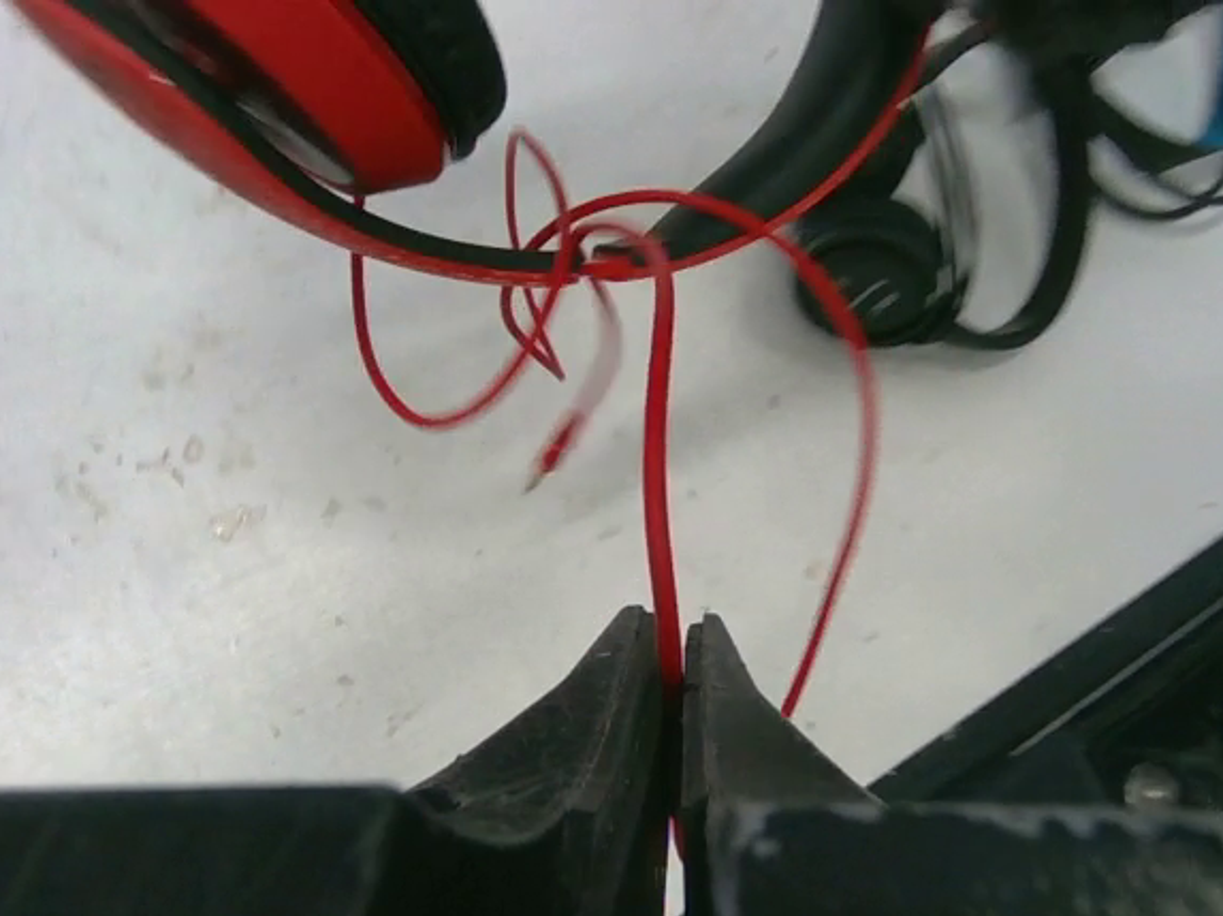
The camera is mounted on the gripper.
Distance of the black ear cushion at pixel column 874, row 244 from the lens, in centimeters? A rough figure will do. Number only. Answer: 40
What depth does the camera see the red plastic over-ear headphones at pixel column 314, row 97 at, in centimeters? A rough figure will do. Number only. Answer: 16
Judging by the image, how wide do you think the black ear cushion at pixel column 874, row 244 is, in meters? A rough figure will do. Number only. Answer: 0.05
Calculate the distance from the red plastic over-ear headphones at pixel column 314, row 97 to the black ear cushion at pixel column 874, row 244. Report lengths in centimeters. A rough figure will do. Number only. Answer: 28
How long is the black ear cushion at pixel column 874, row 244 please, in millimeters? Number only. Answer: 75
